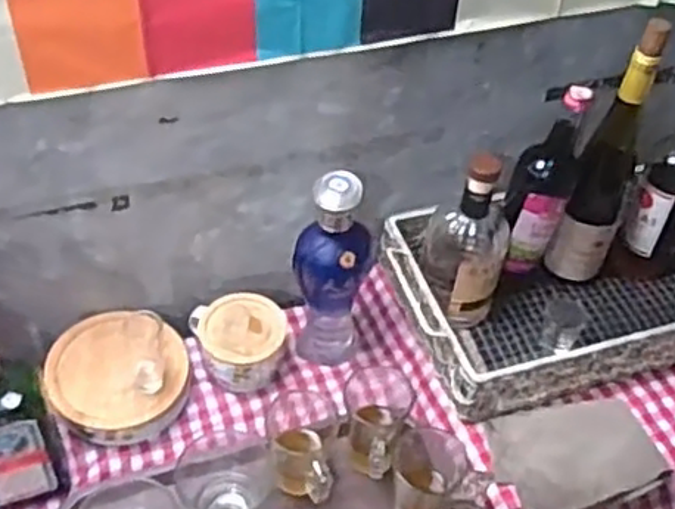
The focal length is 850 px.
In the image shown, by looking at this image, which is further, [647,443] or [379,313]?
[379,313]

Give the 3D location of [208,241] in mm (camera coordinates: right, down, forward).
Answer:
(-146, -15, 962)

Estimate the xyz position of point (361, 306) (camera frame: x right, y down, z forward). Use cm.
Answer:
(3.0, 6.4, 106.5)

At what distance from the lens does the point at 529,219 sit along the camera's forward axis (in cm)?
94.8

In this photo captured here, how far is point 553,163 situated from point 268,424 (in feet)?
1.406

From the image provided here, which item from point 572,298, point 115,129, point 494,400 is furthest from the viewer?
point 572,298

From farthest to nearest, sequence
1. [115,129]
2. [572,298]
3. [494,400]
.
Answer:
[572,298]
[494,400]
[115,129]

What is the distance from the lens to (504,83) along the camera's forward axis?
940 mm

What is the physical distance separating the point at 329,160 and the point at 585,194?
0.982 feet

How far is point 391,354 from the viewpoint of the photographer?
102.1 cm

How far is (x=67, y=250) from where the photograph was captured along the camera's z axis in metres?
0.910

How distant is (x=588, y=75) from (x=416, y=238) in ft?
0.903

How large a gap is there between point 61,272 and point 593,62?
646 millimetres

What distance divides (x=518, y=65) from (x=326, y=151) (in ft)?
0.745

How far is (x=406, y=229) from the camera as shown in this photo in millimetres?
1037

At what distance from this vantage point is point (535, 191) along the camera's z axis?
3.072 ft

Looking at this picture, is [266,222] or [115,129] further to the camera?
[266,222]

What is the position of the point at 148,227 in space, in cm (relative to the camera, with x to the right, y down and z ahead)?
(-20.5, -2.9, 91.9)

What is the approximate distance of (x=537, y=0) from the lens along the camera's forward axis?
0.874 meters

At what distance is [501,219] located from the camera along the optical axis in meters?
0.954

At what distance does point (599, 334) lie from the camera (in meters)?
0.986

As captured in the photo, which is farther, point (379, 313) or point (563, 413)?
point (379, 313)

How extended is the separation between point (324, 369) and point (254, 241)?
0.175 m
